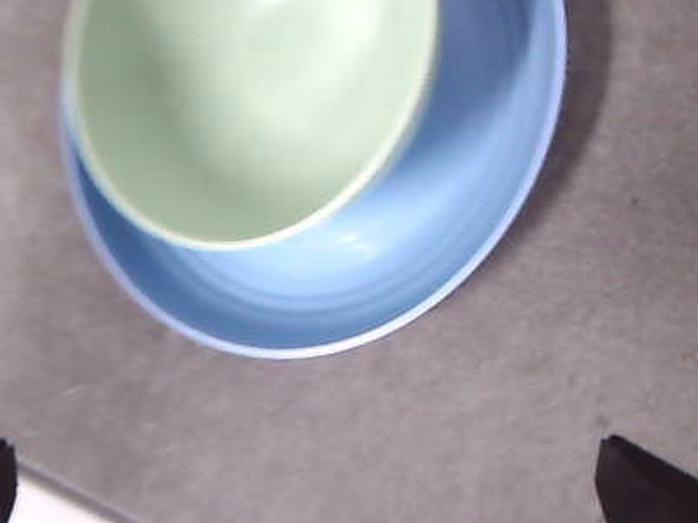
To line the tool tip up with the green bowl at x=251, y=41, do you move up or down in the image?
Up.
Which way is the green bowl, left or right of the gripper jaws?
Left.
you're the gripper. is the blue plate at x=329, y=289 less than 4 inches from your fingertips? Yes or no?
No.
Determine if the end effector, advanced 4 inches along its pointing direction, would still be short of the green bowl. Yes or no?
Yes.
